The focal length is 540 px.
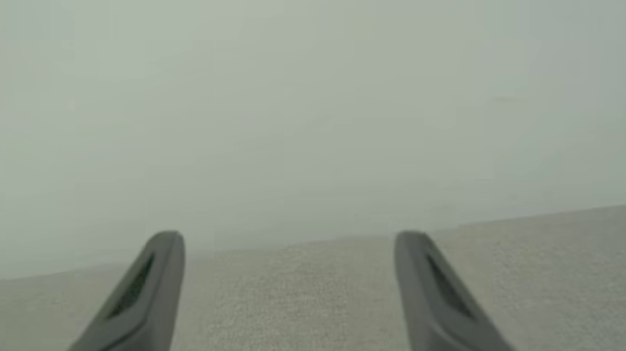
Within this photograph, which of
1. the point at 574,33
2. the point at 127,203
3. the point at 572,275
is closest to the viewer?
the point at 572,275

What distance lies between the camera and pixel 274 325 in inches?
14.56

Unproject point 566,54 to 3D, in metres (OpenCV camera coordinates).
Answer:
(0.273, -0.130, 0.597)

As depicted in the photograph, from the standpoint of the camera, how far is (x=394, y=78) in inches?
24.22

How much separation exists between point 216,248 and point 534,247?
41.4 centimetres

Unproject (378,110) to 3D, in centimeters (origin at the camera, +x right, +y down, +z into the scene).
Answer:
(7.5, -7.5, 62.9)

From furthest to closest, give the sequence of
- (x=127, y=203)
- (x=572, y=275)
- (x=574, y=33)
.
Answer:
(x=127, y=203), (x=574, y=33), (x=572, y=275)

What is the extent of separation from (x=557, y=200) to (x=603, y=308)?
336mm

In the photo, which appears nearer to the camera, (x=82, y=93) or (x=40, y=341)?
(x=40, y=341)

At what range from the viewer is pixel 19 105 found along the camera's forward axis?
650mm

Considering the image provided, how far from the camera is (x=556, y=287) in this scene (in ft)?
1.220

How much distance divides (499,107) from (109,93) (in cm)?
45.8

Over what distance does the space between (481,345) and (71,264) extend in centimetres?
75.6

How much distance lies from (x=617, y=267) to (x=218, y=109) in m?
0.442

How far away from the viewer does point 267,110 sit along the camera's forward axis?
0.635 metres

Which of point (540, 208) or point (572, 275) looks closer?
point (572, 275)

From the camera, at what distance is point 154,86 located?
0.633 m

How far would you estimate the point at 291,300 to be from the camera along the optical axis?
398mm

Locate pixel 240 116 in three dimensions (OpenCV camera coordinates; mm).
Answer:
(-88, -70, 640)

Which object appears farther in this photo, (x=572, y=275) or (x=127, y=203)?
(x=127, y=203)

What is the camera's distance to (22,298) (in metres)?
0.480

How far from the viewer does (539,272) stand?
394 mm

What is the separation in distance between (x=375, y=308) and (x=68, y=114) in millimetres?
477
